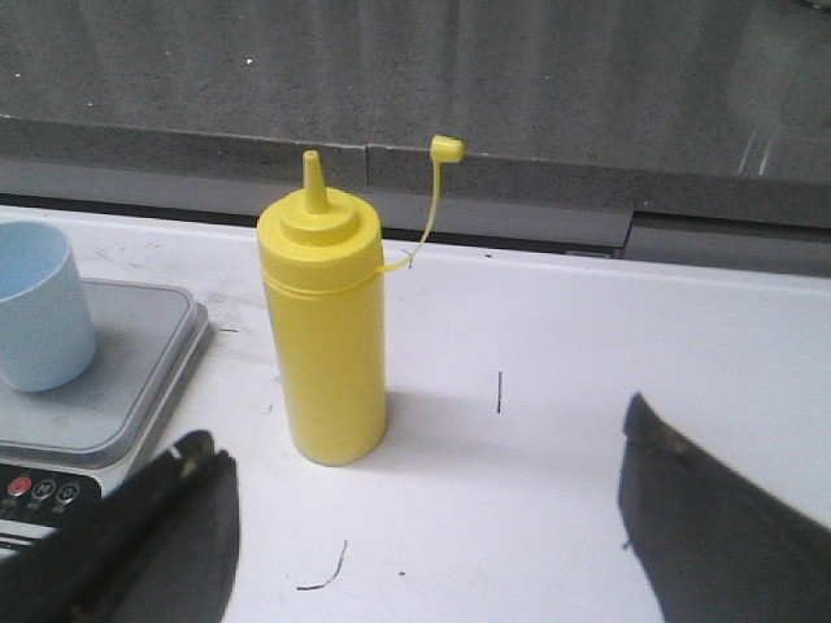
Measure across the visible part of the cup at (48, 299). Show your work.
Physical size: about 9.7 cm
Endpoints: (48, 225), (48, 388)
Size in pixels = 388 - 225 = 163 px
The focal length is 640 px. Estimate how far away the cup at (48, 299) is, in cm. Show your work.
Depth = focal length * physical size / size in pixels = 640 * 9.7 / 163 = 38.1 cm
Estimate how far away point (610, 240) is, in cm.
55.8
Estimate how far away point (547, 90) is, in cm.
60.1
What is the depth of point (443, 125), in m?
0.543
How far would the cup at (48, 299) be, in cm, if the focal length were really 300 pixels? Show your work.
Depth = focal length * physical size / size in pixels = 300 * 9.7 / 163 = 17.9 cm
